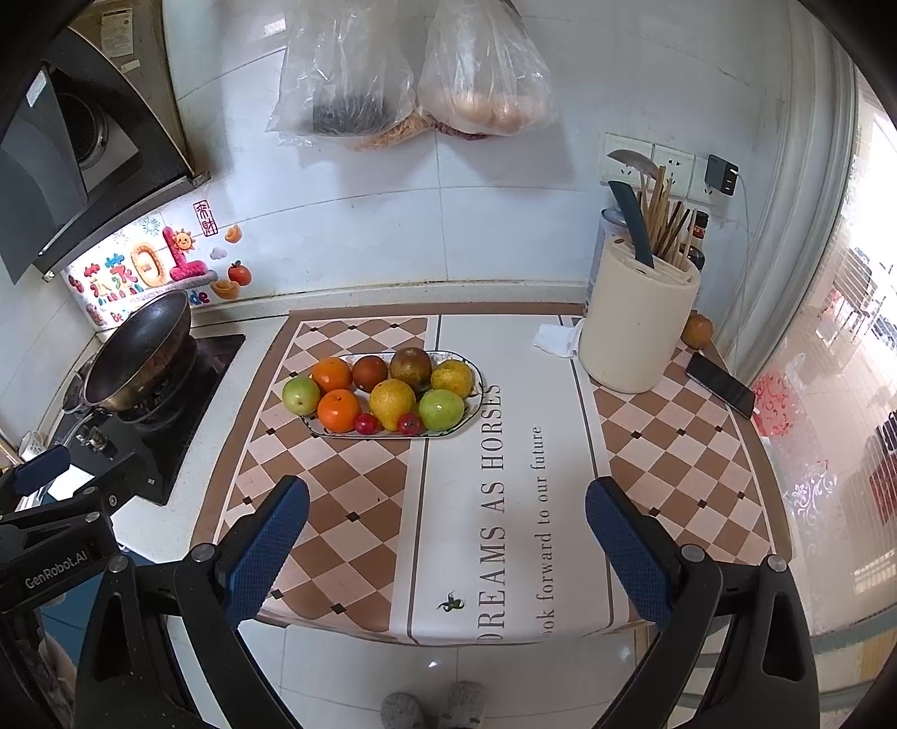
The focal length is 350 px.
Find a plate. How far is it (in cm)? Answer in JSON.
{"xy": [381, 436], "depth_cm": 43.8}
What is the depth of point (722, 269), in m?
0.528
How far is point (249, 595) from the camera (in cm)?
6.7
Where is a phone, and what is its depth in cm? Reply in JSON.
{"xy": [702, 370], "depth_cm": 49.6}
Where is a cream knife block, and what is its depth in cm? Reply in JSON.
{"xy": [639, 309], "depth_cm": 38.8}
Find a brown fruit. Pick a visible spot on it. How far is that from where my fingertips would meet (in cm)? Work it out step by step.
Where the fingertips would meet: at (449, 476), depth ≈ 12.9 cm
Brown fruit: at (369, 370), depth ≈ 48.3 cm
Forward = object depth - fingertip depth = 48.3 - 12.9 = 35.4 cm
Right of the fingertips ≈ -11.0 cm
Down from the fingertips ≈ -5.0 cm
Distance = √(forward² + right² + down²) = √(35.4² + (-11.0)² + (-5.0)²) = 37.4 cm
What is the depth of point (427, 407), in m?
0.432
